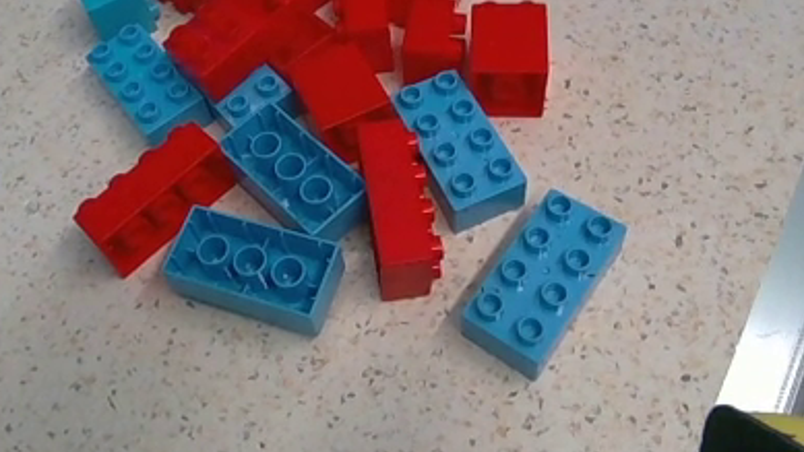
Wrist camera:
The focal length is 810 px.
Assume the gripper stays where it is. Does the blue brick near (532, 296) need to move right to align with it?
No
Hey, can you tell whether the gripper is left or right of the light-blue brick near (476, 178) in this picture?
Left
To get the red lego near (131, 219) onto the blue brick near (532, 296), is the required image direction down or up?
Down
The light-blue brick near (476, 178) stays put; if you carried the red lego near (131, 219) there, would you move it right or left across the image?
Right
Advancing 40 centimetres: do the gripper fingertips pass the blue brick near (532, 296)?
Yes
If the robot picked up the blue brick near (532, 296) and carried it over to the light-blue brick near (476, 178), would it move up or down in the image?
Up
